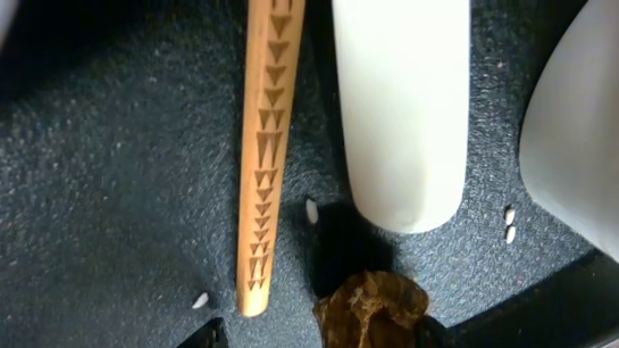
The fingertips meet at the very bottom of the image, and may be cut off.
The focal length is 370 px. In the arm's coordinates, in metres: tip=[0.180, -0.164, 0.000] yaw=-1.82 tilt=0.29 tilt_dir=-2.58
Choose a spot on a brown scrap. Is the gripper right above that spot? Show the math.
Brown scrap: pixel (370, 330)
Going straight down, the gripper lands at: (321, 336)
Offset right in the image ~ 0.011 m
Offset up in the image ~ 0.006 m
Image right, in the arm's axes = (cos(yaw), sin(yaw)) = (cos(-1.82), sin(-1.82)) = (-0.247, -0.969)
Image up, in the arm's axes = (-sin(yaw), cos(yaw)) = (0.969, -0.247)
Move = offset right * image right + offset up * image up = 0.011 * (-0.247, -0.969) + 0.006 * (0.969, -0.247) = (0.003, -0.012) m
Target = tip + move = (0.180, -0.164) + (0.003, -0.012) = (0.183, -0.176) m
Distance to move = sqrt(0.003**2 + (-0.012)**2) = 0.012 m
Lined up (within 0.02 m)? 0.012 < 0.02, so yes
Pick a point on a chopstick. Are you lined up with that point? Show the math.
Chopstick: pixel (264, 148)
Going straight down, the gripper lands at: (321, 336)
Offset right in the image ~ -0.009 m
Offset up in the image ~ 0.052 m
Image right, in the arm's axes = (cos(yaw), sin(yaw)) = (cos(-1.82), sin(-1.82)) = (-0.247, -0.969)
Image up, in the arm's axes = (-sin(yaw), cos(yaw)) = (0.969, -0.247)
Move = offset right * image right + offset up * image up = -0.009 * (-0.247, -0.969) + 0.052 * (0.969, -0.247) = (0.053, -0.004) m
Target = tip + move = (0.180, -0.164) + (0.053, -0.004) = (0.233, -0.168) m
Distance to move = sqrt(0.053**2 + (-0.004)**2) = 0.053 m
Lined up (within 0.02 m)? 0.053 >= 0.02, so no
